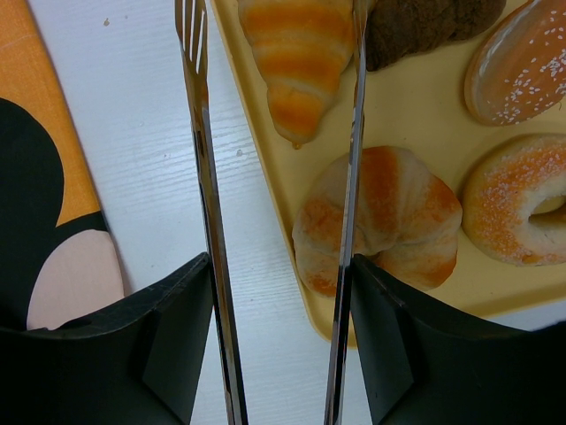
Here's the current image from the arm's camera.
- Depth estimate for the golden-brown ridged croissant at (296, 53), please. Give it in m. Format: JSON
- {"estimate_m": 0.183}
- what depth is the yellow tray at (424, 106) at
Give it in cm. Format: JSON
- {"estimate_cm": 22.5}
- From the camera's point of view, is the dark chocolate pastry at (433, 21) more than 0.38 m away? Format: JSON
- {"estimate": false}
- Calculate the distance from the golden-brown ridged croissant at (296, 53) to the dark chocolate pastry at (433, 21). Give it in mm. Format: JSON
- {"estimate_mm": 84}
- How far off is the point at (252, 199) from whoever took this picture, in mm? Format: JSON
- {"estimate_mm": 247}
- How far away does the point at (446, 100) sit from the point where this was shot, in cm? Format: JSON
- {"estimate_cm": 22.3}
